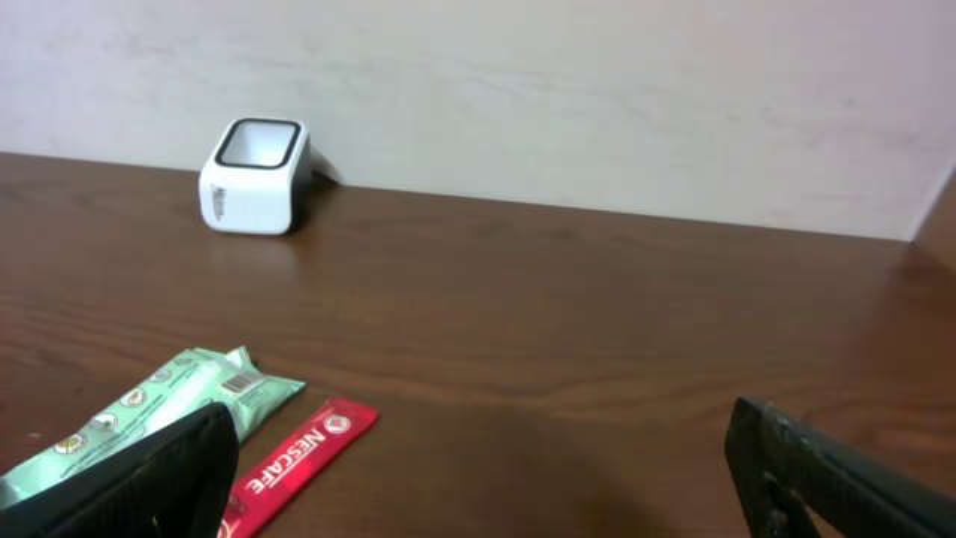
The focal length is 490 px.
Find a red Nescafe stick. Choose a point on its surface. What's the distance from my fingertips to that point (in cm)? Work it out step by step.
Where the fingertips would meet: at (472, 445), depth ≈ 9.5 cm
Red Nescafe stick: at (344, 419), depth ≈ 29.5 cm
Forward = object depth - fingertip depth = 29.5 - 9.5 = 20.0 cm
Right of the fingertips ≈ -7.9 cm
Down from the fingertips ≈ 5.8 cm
Distance = sqrt(forward^2 + right^2 + down^2) = sqrt(20.0^2 + (-7.9)^2 + 5.8^2) = 22.3 cm
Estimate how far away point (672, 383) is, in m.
0.356
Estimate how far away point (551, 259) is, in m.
0.498
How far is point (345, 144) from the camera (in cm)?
57.8
